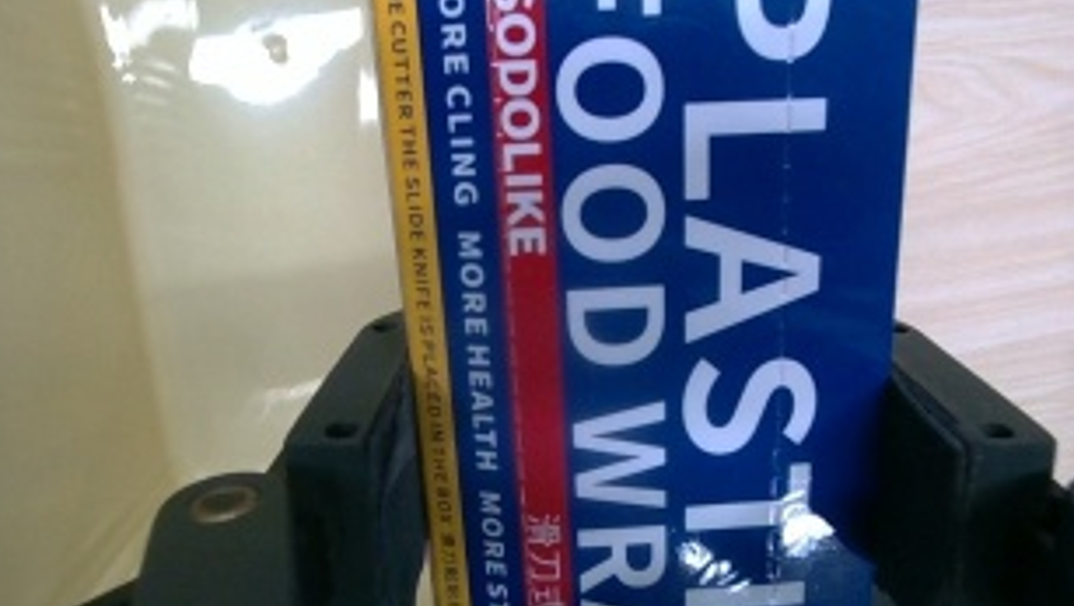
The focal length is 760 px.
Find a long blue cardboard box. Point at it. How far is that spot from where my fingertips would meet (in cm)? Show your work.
Where the fingertips would meet: pixel (621, 366), depth ≈ 11.4 cm
Long blue cardboard box: pixel (645, 43), depth ≈ 7.4 cm
Forward = object depth - fingertip depth = 7.4 - 11.4 = -4.0 cm
Right of the fingertips ≈ -0.1 cm
Down from the fingertips ≈ -3.4 cm
Distance = sqrt(forward^2 + right^2 + down^2) = sqrt((-4.0)^2 + (-0.1)^2 + (-3.4)^2) = 5.3 cm
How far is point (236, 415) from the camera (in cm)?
32.9
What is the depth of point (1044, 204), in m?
0.412
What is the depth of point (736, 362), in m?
0.082
